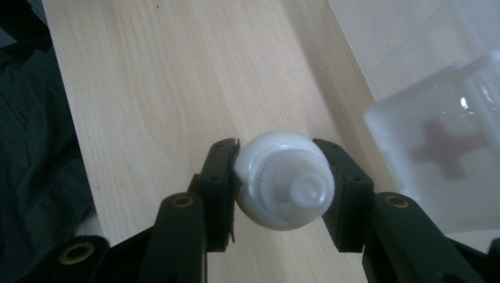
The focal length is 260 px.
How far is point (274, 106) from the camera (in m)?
0.187
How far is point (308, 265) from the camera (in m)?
0.171
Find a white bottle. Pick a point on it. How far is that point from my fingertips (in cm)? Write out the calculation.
Where the fingertips would meet: at (269, 156), depth ~ 11.2 cm
White bottle: at (282, 168), depth ~ 7.4 cm
Ahead = object depth - fingertip depth = 7.4 - 11.2 = -3.8 cm
Right of the fingertips ~ 0.1 cm
Down from the fingertips ~ 0.1 cm
Distance = sqrt(ahead**2 + right**2 + down**2) = sqrt((-3.8)**2 + 0.1**2 + 0.1**2) = 3.8 cm
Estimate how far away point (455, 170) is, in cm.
11.5
